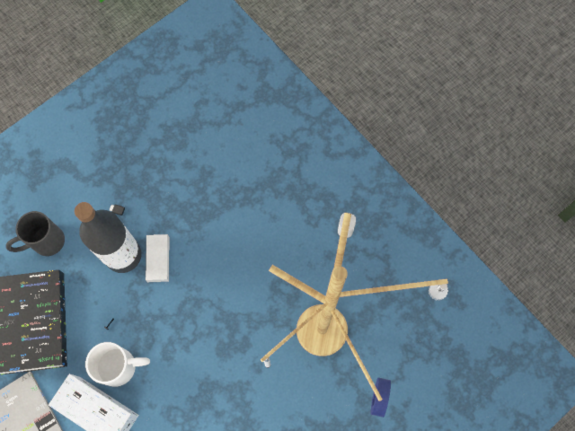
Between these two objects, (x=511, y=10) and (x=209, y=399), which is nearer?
(x=209, y=399)

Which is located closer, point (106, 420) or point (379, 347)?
point (106, 420)

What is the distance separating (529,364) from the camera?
56.10 inches

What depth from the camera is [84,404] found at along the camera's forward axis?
1329 millimetres

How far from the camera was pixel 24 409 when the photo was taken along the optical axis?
138.9 centimetres

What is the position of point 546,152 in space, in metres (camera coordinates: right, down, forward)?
(0.846, -0.207, 2.387)

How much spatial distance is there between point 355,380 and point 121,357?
456mm

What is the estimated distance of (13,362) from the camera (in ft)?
4.57

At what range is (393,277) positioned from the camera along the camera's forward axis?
4.842 ft

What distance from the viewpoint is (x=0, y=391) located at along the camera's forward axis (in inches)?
55.08

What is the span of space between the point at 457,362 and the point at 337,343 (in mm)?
238

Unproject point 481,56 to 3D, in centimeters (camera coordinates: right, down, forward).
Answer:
(65.9, -54.3, 249.0)

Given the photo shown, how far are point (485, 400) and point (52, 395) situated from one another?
833 millimetres

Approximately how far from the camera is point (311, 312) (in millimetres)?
1441

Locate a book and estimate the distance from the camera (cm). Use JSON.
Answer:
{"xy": [32, 321], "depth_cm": 141.5}

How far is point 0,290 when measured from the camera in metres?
1.43

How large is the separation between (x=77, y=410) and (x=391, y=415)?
584mm
